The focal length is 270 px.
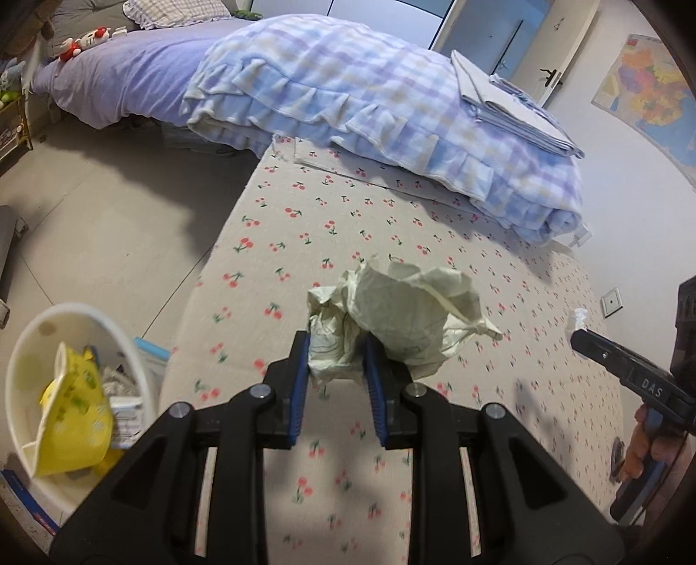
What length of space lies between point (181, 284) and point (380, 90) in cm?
51.5

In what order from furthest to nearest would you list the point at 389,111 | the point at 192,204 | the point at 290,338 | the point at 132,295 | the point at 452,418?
the point at 192,204 > the point at 132,295 > the point at 389,111 > the point at 290,338 > the point at 452,418

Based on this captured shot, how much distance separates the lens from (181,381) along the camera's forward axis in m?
0.149

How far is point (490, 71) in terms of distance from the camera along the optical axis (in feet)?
8.099

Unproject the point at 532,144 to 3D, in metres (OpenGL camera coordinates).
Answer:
(0.299, 0.199, -0.292)

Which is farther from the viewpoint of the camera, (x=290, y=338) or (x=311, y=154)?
(x=311, y=154)

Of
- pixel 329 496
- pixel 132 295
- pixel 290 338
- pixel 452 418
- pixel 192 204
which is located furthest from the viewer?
pixel 192 204

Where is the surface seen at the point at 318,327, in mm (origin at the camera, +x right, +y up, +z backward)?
(-8, -21, -105)

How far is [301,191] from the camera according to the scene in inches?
11.34

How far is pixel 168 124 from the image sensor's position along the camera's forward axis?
2.060ft

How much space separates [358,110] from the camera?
0.300m

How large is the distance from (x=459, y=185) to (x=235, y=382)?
1.076 feet

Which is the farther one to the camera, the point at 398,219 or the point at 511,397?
the point at 398,219

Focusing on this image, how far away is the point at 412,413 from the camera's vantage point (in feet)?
0.224

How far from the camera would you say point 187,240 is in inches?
22.05

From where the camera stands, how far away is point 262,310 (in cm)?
19.9

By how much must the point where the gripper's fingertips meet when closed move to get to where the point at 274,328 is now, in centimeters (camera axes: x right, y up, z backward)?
(-4.7, -0.6, -6.4)

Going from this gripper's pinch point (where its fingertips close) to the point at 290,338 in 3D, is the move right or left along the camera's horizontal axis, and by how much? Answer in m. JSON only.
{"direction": "left", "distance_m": 0.035}

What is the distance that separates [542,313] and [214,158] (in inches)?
36.80

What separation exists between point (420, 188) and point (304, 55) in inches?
10.34

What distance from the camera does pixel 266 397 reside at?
70 mm

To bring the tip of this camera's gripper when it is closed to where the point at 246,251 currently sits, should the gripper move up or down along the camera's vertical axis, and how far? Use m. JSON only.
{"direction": "up", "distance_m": 0.054}

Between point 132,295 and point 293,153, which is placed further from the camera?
point 132,295

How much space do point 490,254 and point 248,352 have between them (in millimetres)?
344

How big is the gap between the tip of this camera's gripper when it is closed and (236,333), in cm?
9.0

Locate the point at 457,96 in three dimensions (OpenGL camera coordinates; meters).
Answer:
(0.168, 0.249, -0.286)
